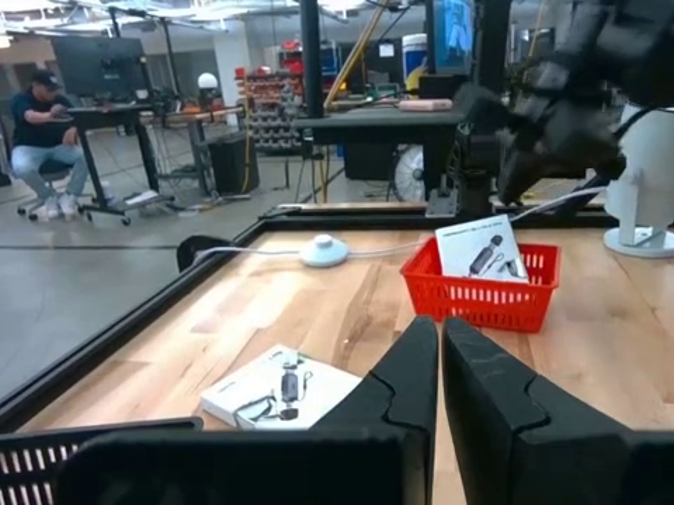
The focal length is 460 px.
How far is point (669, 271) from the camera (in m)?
0.57
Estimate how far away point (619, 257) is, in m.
0.62
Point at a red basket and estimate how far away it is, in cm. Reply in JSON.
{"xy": [494, 303], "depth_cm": 46.7}
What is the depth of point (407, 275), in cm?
47.9
